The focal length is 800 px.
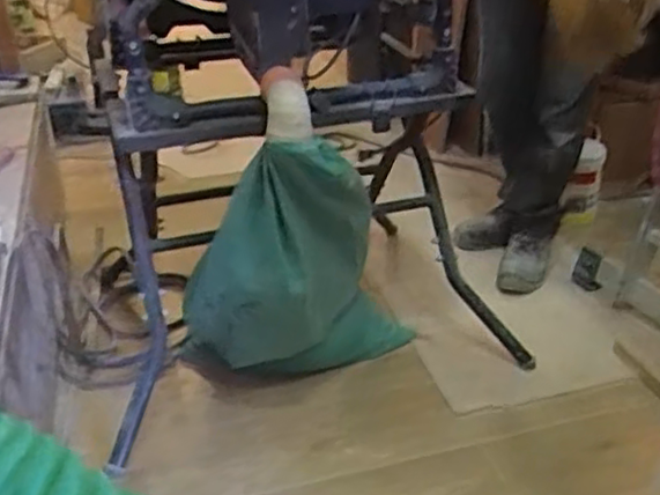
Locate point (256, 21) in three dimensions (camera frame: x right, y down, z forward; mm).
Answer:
(-113, -350, 1260)

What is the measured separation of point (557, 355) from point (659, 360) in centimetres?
21.6

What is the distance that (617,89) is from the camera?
251.3 centimetres

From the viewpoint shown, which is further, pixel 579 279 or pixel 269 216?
pixel 579 279

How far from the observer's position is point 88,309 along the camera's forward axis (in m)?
1.839

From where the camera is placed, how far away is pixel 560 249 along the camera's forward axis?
7.052ft

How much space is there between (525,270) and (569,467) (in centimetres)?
65.5

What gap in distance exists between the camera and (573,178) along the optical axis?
2296 mm

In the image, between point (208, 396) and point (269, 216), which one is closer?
point (269, 216)

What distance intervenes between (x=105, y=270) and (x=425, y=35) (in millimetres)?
954

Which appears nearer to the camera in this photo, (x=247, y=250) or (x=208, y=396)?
(x=247, y=250)

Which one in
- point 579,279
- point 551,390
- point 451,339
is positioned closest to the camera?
point 551,390

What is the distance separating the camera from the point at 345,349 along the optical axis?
5.704ft

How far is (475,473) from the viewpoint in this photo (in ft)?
4.656

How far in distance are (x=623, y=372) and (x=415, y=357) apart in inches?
17.64

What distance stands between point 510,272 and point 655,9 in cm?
72.6

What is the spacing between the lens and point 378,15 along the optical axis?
174.9 centimetres

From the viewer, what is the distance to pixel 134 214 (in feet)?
5.125

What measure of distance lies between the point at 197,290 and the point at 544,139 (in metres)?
0.993

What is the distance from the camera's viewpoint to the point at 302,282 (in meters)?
1.370

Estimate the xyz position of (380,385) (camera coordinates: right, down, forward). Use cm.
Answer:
(10.6, 28.6, 164.4)

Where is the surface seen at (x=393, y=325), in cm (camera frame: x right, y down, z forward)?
(14.3, 17.4, 177.1)

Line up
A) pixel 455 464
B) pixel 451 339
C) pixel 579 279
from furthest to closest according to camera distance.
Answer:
pixel 579 279 → pixel 451 339 → pixel 455 464
